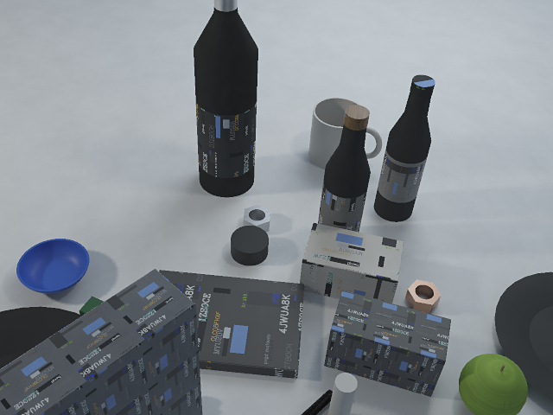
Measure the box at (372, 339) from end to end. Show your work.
Real size ≈ 13.1 cm
Edge pixels: (330, 328), (445, 359)
Apparent size = √((445 - 330)² + (359 - 328)²) = 119 px
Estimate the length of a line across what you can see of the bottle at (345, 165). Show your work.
Real size ≈ 5.6 cm
Edge pixels: (328, 162), (370, 170)
Apparent size = √((370 - 328)² + (170 - 162)²) = 43 px
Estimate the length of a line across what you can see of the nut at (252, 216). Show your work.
Real size ≈ 3.7 cm
Edge pixels: (243, 216), (268, 218)
Apparent size = √((268 - 243)² + (218 - 216)²) = 25 px
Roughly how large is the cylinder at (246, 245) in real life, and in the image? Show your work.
Real size ≈ 5.2 cm
Edge pixels: (231, 245), (268, 245)
Apparent size = 268 - 231 = 37 px
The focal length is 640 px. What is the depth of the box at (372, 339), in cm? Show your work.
Distance from the camera = focal length × real size / apparent size = 640 × 13.1 / 119 = 70.5 cm
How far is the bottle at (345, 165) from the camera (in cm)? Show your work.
Distance from the camera = focal length × real size / apparent size = 640 × 5.6 / 43 = 83.3 cm
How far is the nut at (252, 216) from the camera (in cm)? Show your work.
Distance from the camera = focal length × real size / apparent size = 640 × 3.7 / 25 = 94.7 cm
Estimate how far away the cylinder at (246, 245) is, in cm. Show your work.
Distance from the camera = focal length × real size / apparent size = 640 × 5.2 / 37 = 89.9 cm
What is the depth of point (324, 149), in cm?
103.1
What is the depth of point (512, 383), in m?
0.705
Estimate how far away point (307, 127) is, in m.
1.140
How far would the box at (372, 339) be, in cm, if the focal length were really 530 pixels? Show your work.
Distance from the camera = focal length × real size / apparent size = 530 × 13.1 / 119 = 58.3 cm
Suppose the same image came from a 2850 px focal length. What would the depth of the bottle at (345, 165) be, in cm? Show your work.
Distance from the camera = focal length × real size / apparent size = 2850 × 5.6 / 43 = 371.2 cm
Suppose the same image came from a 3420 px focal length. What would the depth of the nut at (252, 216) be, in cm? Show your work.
Distance from the camera = focal length × real size / apparent size = 3420 × 3.7 / 25 = 506.2 cm
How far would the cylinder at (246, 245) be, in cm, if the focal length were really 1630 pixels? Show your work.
Distance from the camera = focal length × real size / apparent size = 1630 × 5.2 / 37 = 229.1 cm
